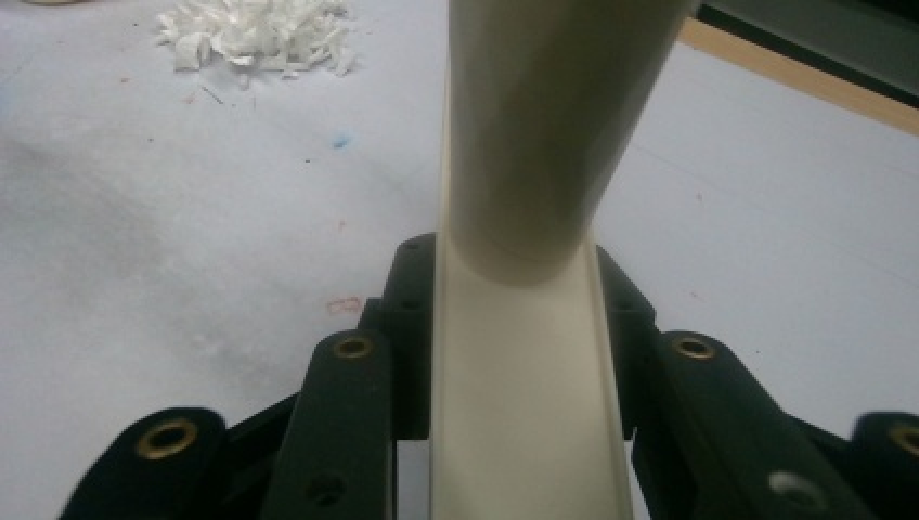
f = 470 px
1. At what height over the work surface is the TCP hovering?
0.090 meters
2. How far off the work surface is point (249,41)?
0.018 meters
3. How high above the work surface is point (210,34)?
0.017 meters
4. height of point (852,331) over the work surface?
0.000 meters
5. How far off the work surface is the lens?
0.183 meters
